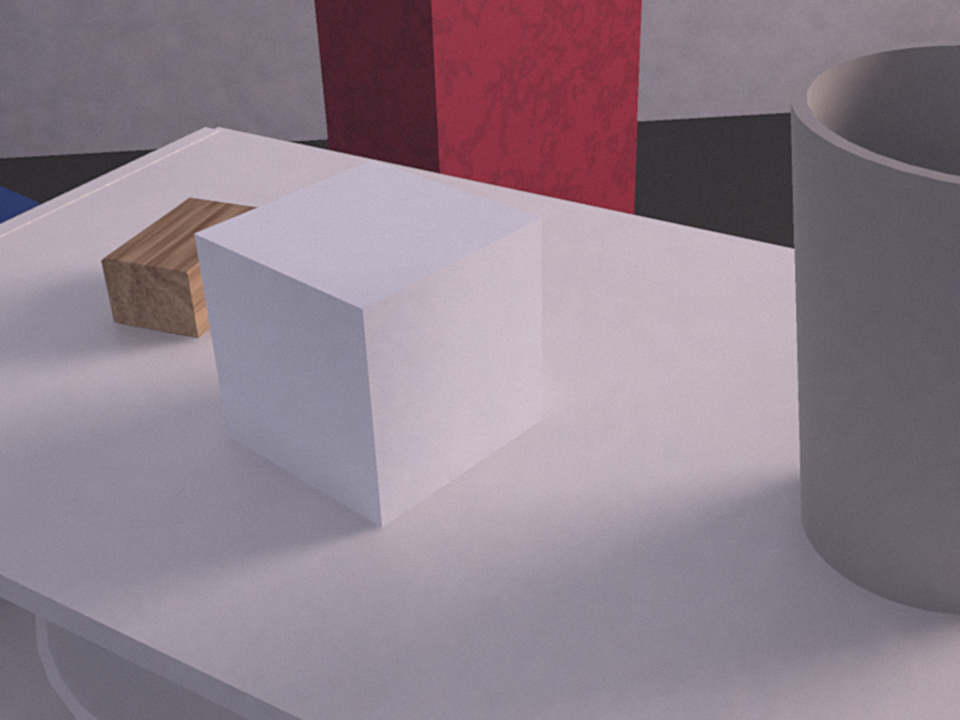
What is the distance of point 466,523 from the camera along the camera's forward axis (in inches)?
10.77

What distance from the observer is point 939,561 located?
0.24 metres

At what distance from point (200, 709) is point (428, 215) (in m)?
0.20

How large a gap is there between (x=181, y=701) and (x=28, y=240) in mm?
160

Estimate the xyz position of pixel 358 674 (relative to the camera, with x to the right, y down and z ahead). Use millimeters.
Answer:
(-23, 60, 236)

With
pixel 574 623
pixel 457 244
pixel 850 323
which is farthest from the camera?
pixel 457 244

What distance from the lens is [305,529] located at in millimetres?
273

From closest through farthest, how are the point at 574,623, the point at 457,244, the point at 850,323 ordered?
the point at 850,323, the point at 574,623, the point at 457,244

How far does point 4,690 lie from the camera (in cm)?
41.7

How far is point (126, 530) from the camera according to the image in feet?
0.90

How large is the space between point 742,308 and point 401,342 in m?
0.13

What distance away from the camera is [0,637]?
1.439 feet

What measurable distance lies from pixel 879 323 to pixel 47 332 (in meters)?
0.24

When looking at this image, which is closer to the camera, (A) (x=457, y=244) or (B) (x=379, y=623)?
(B) (x=379, y=623)

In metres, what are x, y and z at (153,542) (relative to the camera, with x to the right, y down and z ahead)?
(-0.072, 0.040, 0.271)

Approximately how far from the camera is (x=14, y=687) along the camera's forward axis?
0.42 meters

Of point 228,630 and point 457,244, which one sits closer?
point 228,630

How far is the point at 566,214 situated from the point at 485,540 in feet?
0.56

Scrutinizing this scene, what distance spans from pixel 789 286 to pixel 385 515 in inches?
6.12

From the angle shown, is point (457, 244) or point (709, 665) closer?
point (709, 665)

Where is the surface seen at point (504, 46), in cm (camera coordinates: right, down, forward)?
(3.1, -39.4, 154.3)

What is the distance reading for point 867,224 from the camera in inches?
8.12

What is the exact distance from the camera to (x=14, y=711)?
0.41 m
